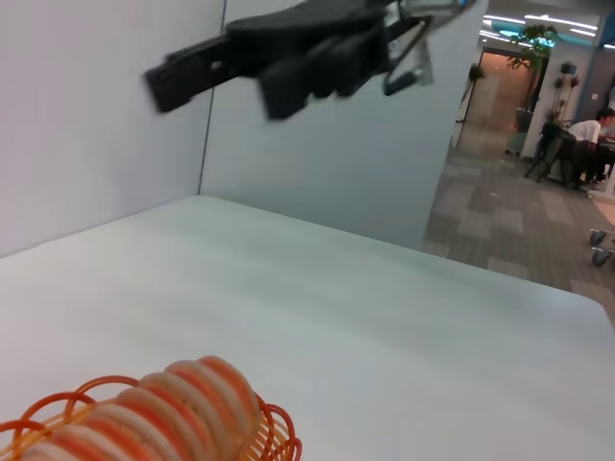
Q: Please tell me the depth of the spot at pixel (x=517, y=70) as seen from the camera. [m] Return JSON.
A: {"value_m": 4.969}
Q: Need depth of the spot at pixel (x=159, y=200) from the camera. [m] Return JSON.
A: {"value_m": 0.788}
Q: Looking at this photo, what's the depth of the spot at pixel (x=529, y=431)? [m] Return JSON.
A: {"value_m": 0.427}
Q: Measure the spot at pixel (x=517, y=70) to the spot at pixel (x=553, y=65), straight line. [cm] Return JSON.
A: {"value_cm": 29.2}
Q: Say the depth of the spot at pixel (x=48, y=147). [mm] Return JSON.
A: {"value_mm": 564}
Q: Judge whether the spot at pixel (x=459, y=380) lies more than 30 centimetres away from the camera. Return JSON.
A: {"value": true}
